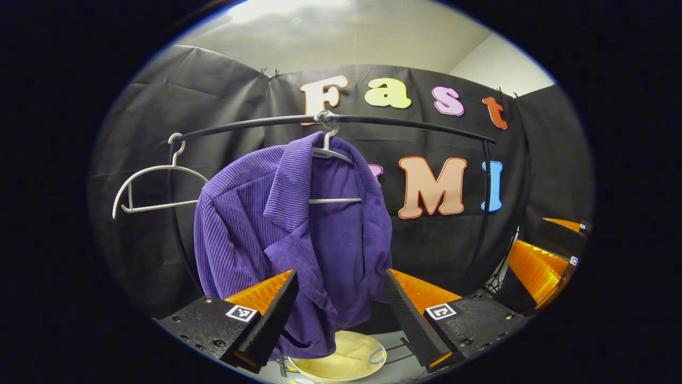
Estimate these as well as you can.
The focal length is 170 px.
The spot at 446,297 further away than the spot at 201,200? Return JSON.
=> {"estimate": false}
How far is the spot at 220,294 from me, looking through this camera? Report lengths in millimetres. Return JSON.
=> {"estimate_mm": 118}
Tell me the distance from the camera to the spot at 255,206. Report lengths in millimetres. Return JSON.
=> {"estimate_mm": 178}
If you stretched a string from the spot at 201,200 straight to the spot at 220,294, how long would it be? Report lengths in millimetres. Return JSON.
=> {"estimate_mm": 117}
Taking 300 millimetres as the threshold, is the spot at 444,114 beyond it from the camera? Return JSON.
=> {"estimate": true}
